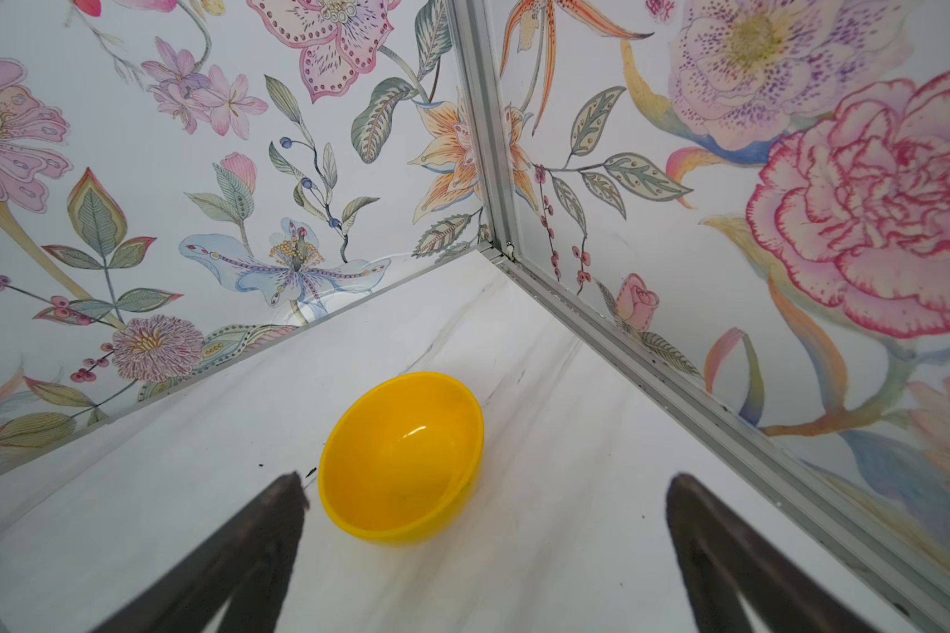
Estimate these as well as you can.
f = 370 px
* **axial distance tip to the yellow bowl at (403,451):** 142 millimetres
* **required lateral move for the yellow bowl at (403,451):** Left
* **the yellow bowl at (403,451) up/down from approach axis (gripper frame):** Down by 153 millimetres
